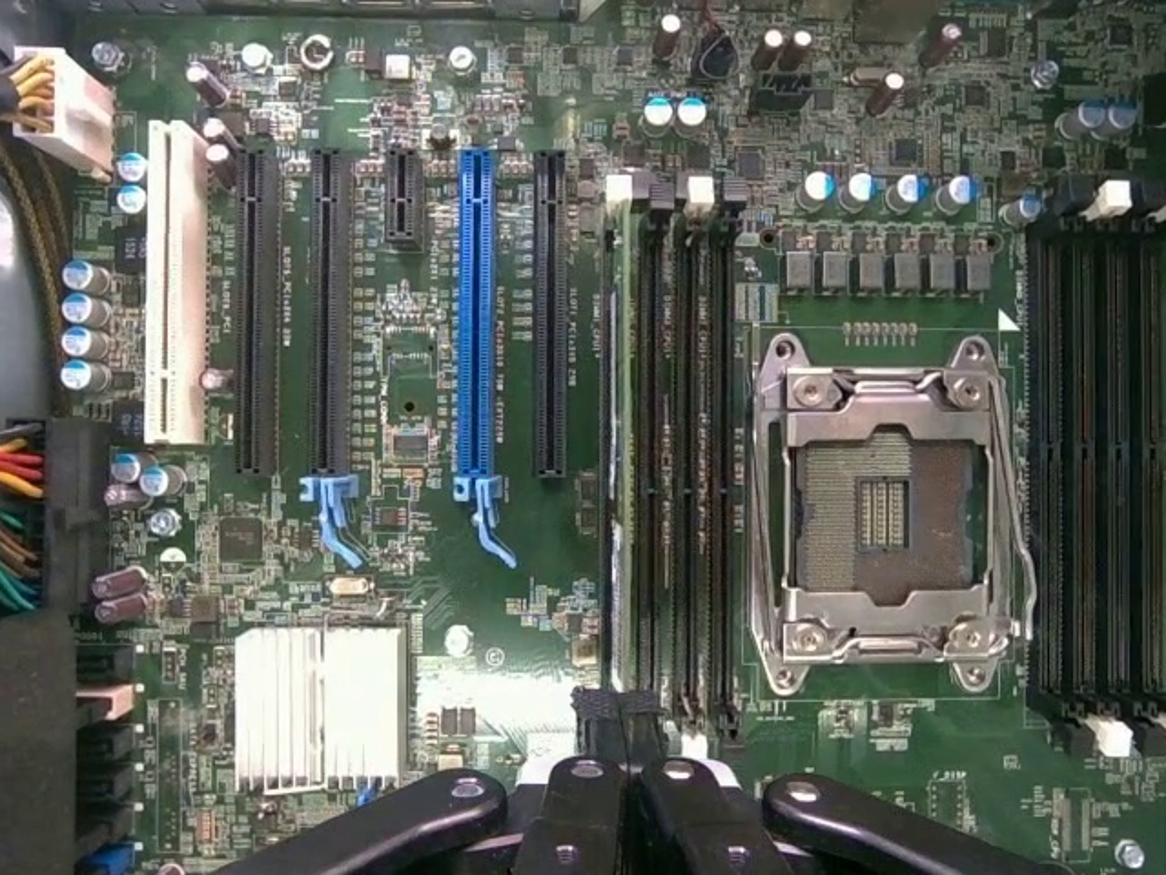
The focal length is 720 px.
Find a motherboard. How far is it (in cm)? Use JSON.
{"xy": [695, 354], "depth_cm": 20.6}
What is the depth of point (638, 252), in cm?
20.6
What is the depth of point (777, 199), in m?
0.209
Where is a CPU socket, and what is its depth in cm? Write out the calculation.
Location: (884, 502)
Edge pixels: (891, 369), (891, 662)
Size in pixels = 662 - 369 = 293 px
True size: about 8.4 cm
Distance = focal length * true size / size in pixels = 720 * 8.4 / 293 = 20.6 cm
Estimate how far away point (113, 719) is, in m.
0.195
